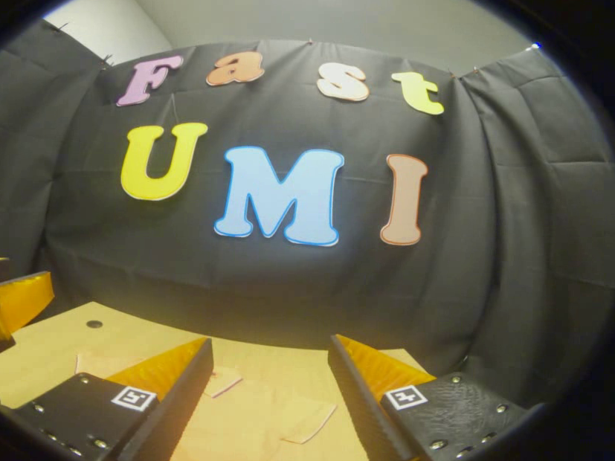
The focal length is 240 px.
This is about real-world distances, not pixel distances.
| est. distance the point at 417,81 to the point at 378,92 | 234 millimetres |
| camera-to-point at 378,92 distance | 695 millimetres |
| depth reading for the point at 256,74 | 687 millimetres |
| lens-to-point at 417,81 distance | 703 millimetres |
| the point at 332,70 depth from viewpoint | 697 millimetres |
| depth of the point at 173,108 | 648 millimetres |
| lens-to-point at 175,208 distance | 619 millimetres |
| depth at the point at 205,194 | 632 millimetres |
